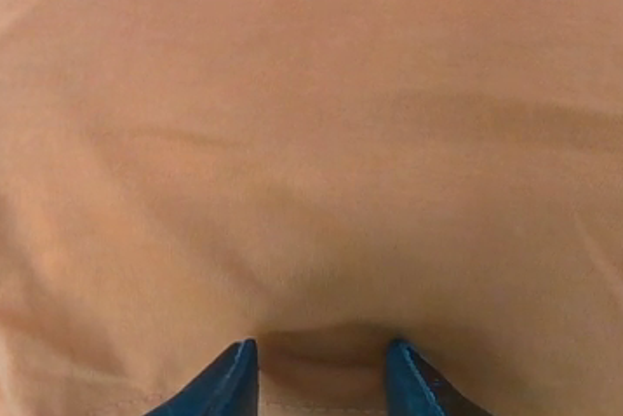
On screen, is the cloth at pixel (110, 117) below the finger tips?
No.
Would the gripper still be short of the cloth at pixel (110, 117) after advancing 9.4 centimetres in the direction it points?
No.
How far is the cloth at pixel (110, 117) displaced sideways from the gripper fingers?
4.7 centimetres to the left.
